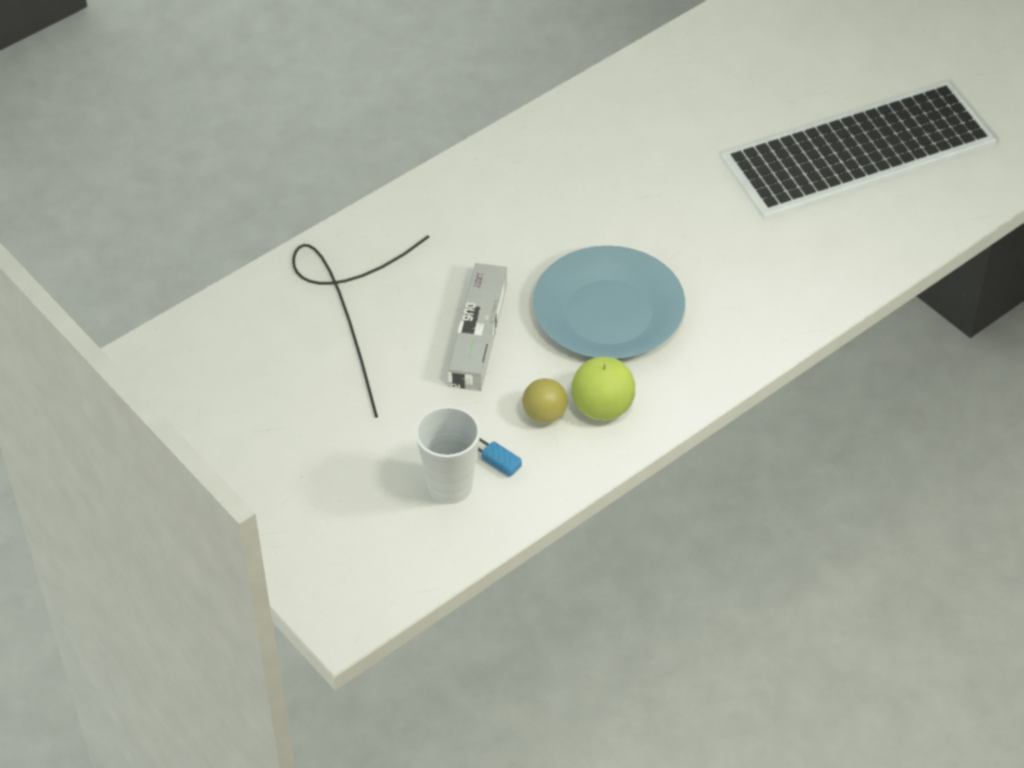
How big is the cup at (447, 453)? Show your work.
True size ≈ 11.9 cm
Endpoints: (447, 406), (447, 503)
Size in pixels = 503 - 406 = 97 px
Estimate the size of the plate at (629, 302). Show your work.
True size ≈ 19.4 cm
Endpoints: (533, 297), (684, 305)
Size in pixels = √((684 - 533)² + (305 - 297)²) = 151 px
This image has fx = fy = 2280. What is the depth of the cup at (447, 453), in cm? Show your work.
Distance = focal length × true size / size in pixels = 2280 × 11.9 / 97 = 279.7 cm
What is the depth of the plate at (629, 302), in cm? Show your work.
Distance = focal length × true size / size in pixels = 2280 × 19.4 / 151 = 292.9 cm
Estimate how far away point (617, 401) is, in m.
2.78
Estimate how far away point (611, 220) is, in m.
3.05
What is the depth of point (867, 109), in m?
3.17
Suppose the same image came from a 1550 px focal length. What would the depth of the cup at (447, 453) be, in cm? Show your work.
Distance = focal length × true size / size in pixels = 1550 × 11.9 / 97 = 190.2 cm
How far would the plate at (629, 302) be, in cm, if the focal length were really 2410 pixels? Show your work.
Distance = focal length × true size / size in pixels = 2410 × 19.4 / 151 = 309.6 cm
